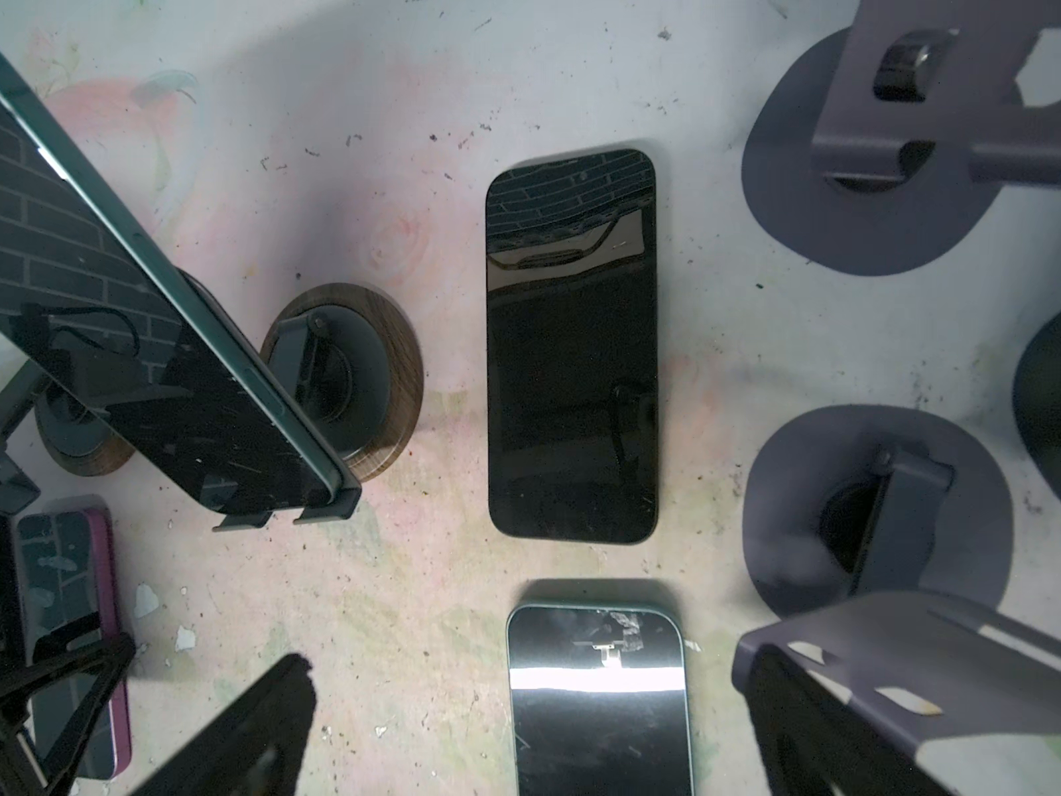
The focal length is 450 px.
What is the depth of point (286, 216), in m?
0.237
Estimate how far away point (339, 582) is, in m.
0.225
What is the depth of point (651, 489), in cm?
17.7
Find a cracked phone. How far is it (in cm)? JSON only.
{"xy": [594, 661], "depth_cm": 18.1}
